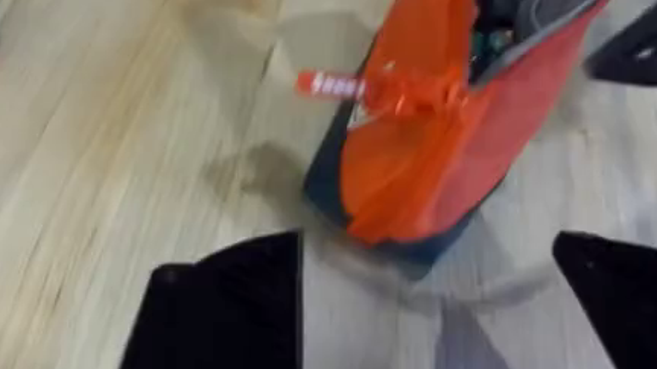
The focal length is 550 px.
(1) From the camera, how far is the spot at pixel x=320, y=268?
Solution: 26.2 cm
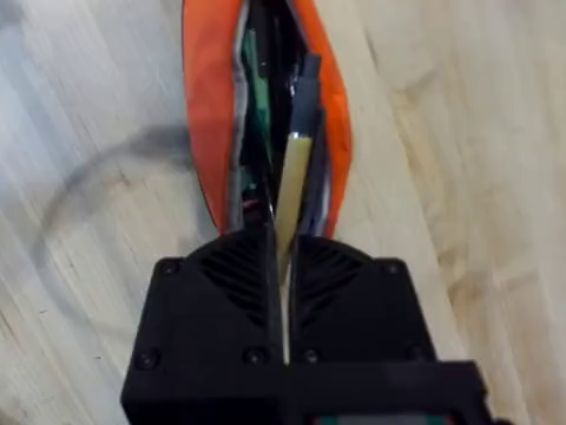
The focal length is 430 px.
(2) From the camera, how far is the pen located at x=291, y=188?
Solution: 18.6 cm
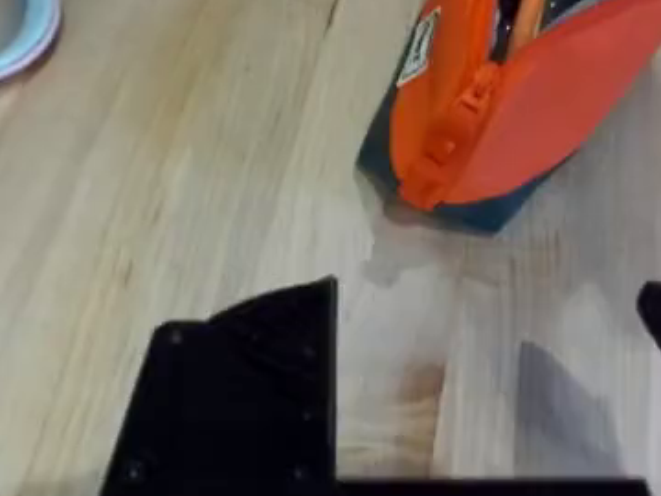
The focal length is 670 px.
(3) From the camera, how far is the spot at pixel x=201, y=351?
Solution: 13.2 cm
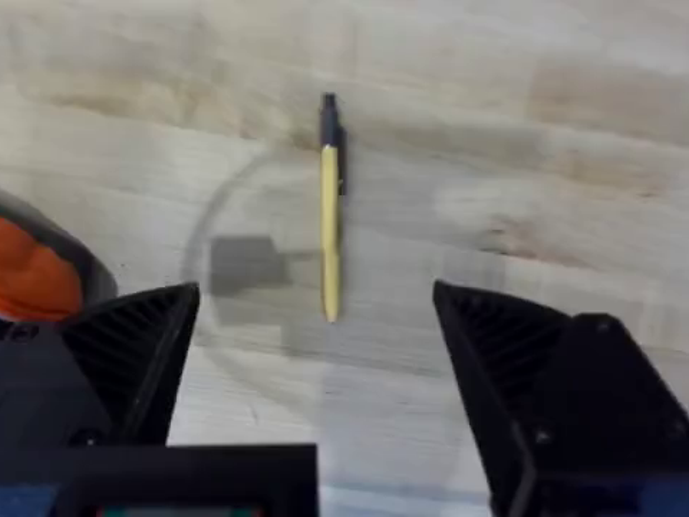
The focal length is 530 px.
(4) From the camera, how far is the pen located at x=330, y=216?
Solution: 33.4 cm
